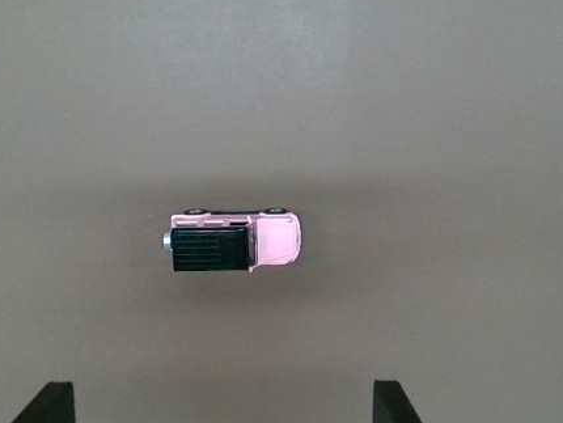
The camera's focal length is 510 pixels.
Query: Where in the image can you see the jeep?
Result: x=233, y=242
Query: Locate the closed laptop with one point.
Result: There isn't a closed laptop in this view.
